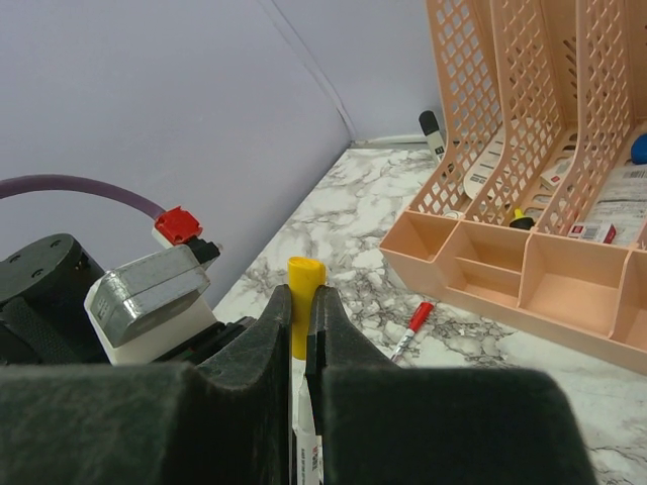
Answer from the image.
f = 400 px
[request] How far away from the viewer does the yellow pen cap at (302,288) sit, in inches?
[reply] 5.4 in
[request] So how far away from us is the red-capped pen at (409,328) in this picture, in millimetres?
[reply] 481 mm
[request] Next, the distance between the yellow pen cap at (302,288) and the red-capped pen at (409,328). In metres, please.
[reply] 0.372 m
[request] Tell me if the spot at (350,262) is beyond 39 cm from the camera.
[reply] yes
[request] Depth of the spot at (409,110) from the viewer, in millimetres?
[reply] 739 mm
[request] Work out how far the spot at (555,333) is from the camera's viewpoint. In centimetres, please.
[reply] 37.2 cm
